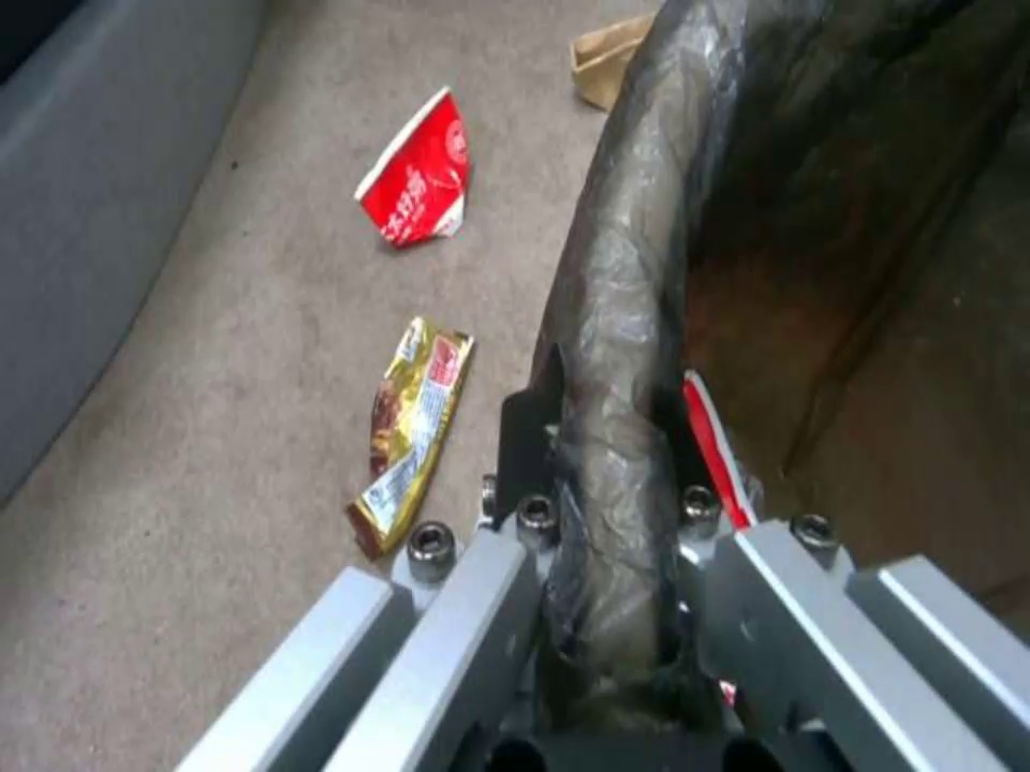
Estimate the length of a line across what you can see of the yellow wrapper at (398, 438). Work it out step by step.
Real size ~ 6.2 cm
Edges: (372, 429), (437, 452)
Size in pixels = sqrt((437 - 372)**2 + (452 - 429)**2) = 69 px
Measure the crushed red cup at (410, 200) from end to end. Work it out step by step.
Real size ~ 14.6 cm
Edges: (381, 234), (465, 138)
Size in pixels = sqrt((465 - 381)**2 + (234 - 138)**2) = 128 px
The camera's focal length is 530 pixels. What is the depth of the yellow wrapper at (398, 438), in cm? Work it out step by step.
Distance from the camera = focal length * real size / size in pixels = 530 * 6.2 / 69 = 47.6 cm
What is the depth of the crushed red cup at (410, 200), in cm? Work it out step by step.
Distance from the camera = focal length * real size / size in pixels = 530 * 14.6 / 128 = 60.5 cm
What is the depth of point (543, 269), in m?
0.59
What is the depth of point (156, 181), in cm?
58.6
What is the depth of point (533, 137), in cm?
71.6
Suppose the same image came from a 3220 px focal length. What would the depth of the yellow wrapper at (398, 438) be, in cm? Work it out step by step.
Distance from the camera = focal length * real size / size in pixels = 3220 * 6.2 / 69 = 289.3 cm
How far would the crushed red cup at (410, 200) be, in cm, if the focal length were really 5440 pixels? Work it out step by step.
Distance from the camera = focal length * real size / size in pixels = 5440 * 14.6 / 128 = 620.5 cm
